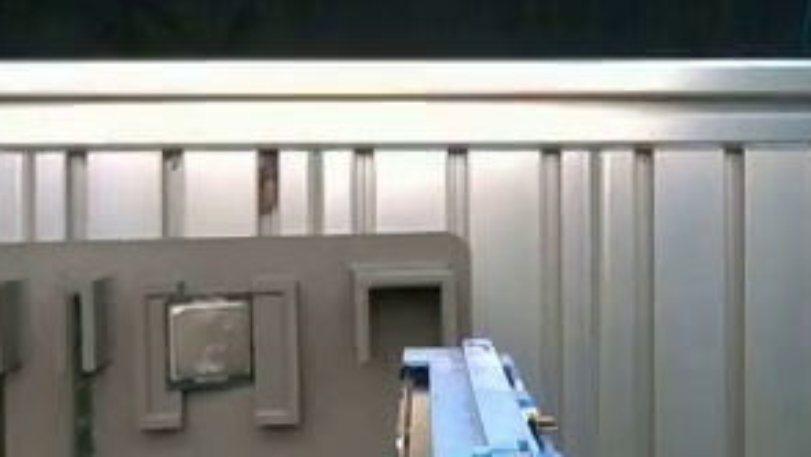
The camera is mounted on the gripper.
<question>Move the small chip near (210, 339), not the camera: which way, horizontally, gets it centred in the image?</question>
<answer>right</answer>
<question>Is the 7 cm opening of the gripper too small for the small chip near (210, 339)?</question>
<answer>nope</answer>
